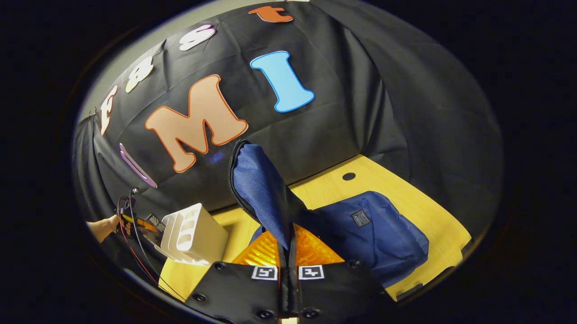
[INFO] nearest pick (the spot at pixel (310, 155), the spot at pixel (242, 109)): the spot at pixel (242, 109)
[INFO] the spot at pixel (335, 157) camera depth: 603 mm
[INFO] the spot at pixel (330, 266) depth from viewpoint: 62 mm
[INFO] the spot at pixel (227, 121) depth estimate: 453 mm
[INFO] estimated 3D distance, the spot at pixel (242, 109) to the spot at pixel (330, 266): 519 mm
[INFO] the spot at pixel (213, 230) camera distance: 423 mm
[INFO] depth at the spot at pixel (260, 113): 465 mm
